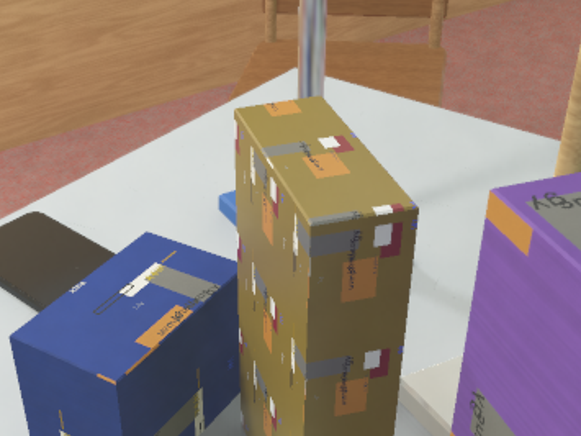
real distance the box located at x=319, y=322 to pixel x=563, y=138: 13.3 cm
real distance pixel x=85, y=172 to pixel x=182, y=405: 234.7 cm
real distance pixel x=355, y=294 to pixel x=197, y=364: 13.9 cm
real distance pixel x=279, y=128 to pixel x=252, y=322: 9.1 cm
farther from lens, the box located at x=319, y=322 or pixel x=197, y=364: Pixel x=197, y=364
distance camera to pixel x=563, y=138: 38.8 cm
camera range to pixel x=85, y=172: 270.4 cm
lens-to-pixel x=355, y=294 distance: 32.3 cm
